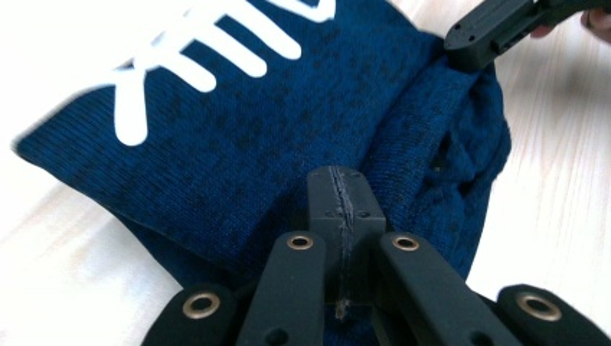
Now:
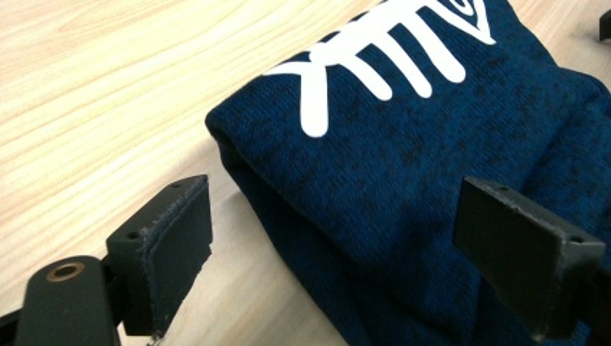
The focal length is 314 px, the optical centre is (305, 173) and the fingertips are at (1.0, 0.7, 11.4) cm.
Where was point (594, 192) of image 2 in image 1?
[421, 140]
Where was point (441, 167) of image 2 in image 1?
[284, 143]
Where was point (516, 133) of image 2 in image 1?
[354, 100]
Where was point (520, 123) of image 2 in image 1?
[357, 91]
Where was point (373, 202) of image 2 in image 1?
[204, 196]
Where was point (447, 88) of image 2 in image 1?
[284, 63]
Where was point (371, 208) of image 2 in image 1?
[202, 202]
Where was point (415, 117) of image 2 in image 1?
[247, 100]
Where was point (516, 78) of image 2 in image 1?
[349, 50]
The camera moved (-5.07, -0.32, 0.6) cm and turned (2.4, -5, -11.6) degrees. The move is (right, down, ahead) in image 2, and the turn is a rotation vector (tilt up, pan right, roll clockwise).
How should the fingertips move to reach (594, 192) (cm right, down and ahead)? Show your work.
Match in image 1: (421, 140)
Lens distortion: small
With the camera's turn undone = (421, 140) rotated by (-2.4, 5, 11.6) degrees = (456, 180)
Parallax in x = 456 − 594 = -138 px
Pixels from centre = 456 − 305 = 151 px
Depth = (focal length × move right − pixels from centre × move ahead) ÷ parallax = (314 × (-5.07) − 151 × 0.6) ÷ (-138) = (-1591.98 − 90.6) ÷ (-138) = -1682.58 ÷ (-138) = 12.2 cm
Right of the camera = (x − centre x) × depth ÷ focal length = (594 − 305) × 12.2 ÷ 314 = 11.2 cm
Down from the camera = (y − centre y) × depth ÷ focal length = (192 − 173) × 12.2 ÷ 314 = 0.7 cm
Offset = (right, down, depth) − fingertips = (11.2, 0.7, 12.2) − (1.0, 0.7, 11.4) = (10.2, 0.0, 0.8) cm
If I closed now, would that point be between the fingertips? no
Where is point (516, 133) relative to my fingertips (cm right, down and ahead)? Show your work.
Match in image 1: (354, 100)
Lens distortion: small
With the camera's turn undone = (354, 100) rotated by (-2.4, 5, 11.6) degrees = (394, 127)
Parallax in x = 394 − 516 = -122 px
Pixels from centre = 394 − 305 = 89 px
Depth = (focal length × move right − pixels from centre × move ahead) ÷ parallax = (314 × (-5.07) − 89 × 0.6) ÷ (-122) = (-1591.98 − 53.4) ÷ (-122) = -1645.38 ÷ (-122) = 13.5 cm
Right of the camera = (x − centre x) × depth ÷ focal length = (516 − 305) × 13.5 ÷ 314 = 9.1 cm
Down from the camera = (y − centre y) × depth ÷ focal length = (133 − 173) × 13.5 ÷ 314 = -1.7 cm
Offset = (right, down, depth) − fingertips = (9.1, -1.7, 13.5) − (1.0, 0.7, 11.4) = (8.1, -2.4, 2.1) cm
If I closed now, would that point be between the fingertips? no
